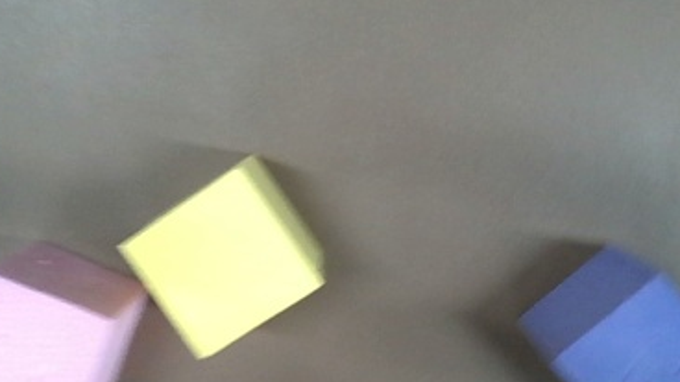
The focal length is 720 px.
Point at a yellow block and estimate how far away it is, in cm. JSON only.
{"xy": [230, 255], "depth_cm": 29.8}
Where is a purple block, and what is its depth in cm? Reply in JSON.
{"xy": [616, 329], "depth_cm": 30.9}
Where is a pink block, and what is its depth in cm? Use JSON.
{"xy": [45, 320], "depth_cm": 30.4}
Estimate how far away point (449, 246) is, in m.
0.36
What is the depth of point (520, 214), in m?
0.36
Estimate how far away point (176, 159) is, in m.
0.35
